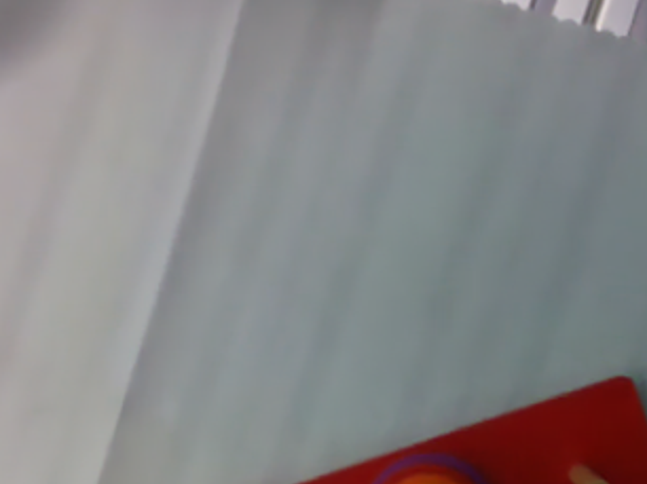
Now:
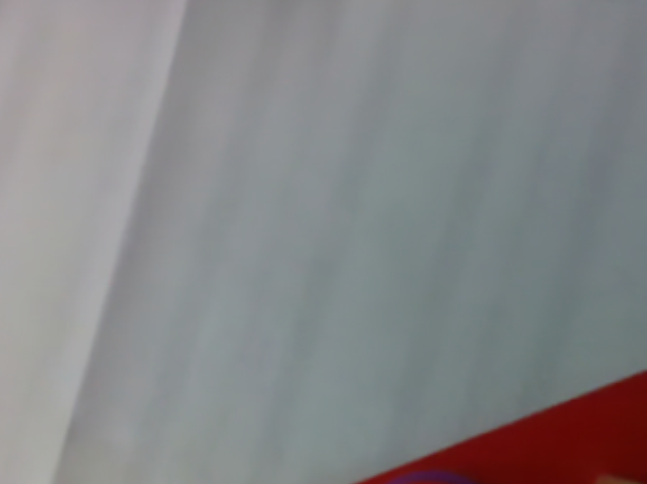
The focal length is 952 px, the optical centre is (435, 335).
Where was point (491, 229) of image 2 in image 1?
[493, 247]
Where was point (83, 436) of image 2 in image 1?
[136, 409]
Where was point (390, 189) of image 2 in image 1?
[407, 208]
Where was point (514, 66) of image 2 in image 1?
[519, 106]
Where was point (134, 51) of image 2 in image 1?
[186, 74]
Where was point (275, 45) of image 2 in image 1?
[312, 76]
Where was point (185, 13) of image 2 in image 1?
[232, 43]
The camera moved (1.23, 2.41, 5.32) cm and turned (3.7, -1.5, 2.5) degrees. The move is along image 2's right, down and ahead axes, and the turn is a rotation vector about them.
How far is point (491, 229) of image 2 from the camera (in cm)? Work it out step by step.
Match in image 1: (493, 247)
Lens distortion: small
Corrected for the turn = (493, 247) rotated by (-3.7, 1.5, -2.5) degrees = (515, 306)
Parallax in y = 306 − 229 = 77 px
Pixels from centre = 306 − 335 = -29 px
Depth = (focal length × move down − pixels from centre × move ahead) / parallax = (952 × 2.41 − (-29) × 5.32) / 77 = (2294.32 − (-154.28)) / 77 = 2448.6 / 77 = 31.8 cm
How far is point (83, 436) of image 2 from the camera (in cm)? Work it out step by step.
Match in image 1: (136, 409)
Lens distortion: small
Corrected for the turn = (136, 409) rotated by (-3.7, 1.5, -2.5) degrees = (166, 483)
Parallax in x = 166 − 83 = 83 px
Pixels from centre = 166 − 435 = -269 px
Depth = (focal length × move right − pixels from centre × move ahead) / parallax = (952 × 1.23 − (-269) × 5.32) / 83 = (1170.96 − (-1431.08)) / 83 = 2602.04 / 83 = 31.3 cm
